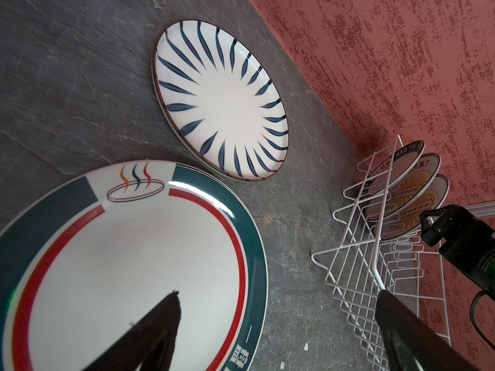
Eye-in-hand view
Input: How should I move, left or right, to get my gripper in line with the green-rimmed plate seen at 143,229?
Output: left
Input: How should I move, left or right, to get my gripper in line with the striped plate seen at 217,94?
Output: left
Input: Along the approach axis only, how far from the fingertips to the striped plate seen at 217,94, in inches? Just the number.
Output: 8.9
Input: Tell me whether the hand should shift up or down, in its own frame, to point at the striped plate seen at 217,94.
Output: up
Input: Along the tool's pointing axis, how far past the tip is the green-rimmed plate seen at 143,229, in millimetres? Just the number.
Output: 75
